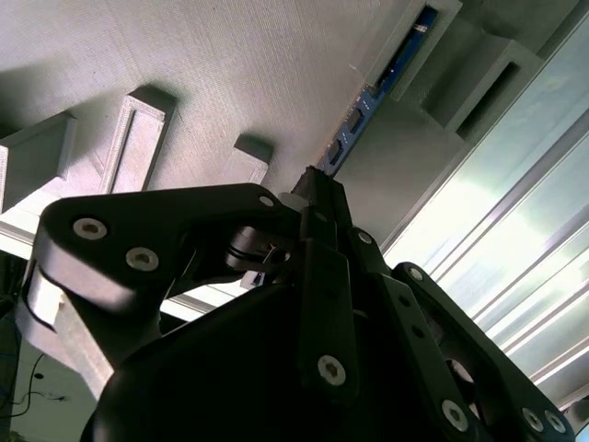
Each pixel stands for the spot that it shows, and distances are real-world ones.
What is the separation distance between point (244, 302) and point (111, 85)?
0.402ft

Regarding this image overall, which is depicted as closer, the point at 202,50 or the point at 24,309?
the point at 24,309

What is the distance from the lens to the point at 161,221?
8.8 centimetres

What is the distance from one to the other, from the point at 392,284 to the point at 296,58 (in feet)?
0.318

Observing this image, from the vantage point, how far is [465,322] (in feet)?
0.348

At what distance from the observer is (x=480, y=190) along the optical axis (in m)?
0.179

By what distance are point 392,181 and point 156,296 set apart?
0.129m

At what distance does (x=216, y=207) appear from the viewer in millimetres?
101

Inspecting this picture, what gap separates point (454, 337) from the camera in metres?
0.103

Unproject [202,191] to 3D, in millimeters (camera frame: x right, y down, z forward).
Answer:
(-26, -8, 106)

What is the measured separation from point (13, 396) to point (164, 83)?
6.723 ft

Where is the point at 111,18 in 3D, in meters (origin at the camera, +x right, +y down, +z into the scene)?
(-0.070, -0.077, 0.140)

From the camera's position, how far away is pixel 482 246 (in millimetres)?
197

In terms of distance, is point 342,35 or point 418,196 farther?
point 418,196

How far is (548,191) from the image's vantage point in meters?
0.178

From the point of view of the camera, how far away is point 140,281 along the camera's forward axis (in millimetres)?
71

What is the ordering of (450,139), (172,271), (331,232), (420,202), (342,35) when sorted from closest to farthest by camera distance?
1. (172,271)
2. (331,232)
3. (342,35)
4. (450,139)
5. (420,202)

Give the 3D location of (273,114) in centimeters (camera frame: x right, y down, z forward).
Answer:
(-0.8, -4.5, 15.8)

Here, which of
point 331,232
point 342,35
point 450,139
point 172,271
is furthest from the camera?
point 450,139

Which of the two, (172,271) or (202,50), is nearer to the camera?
(172,271)

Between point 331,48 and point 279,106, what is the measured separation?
3.1 cm

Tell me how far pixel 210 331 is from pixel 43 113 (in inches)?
5.88

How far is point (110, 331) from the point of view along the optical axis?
7.0cm
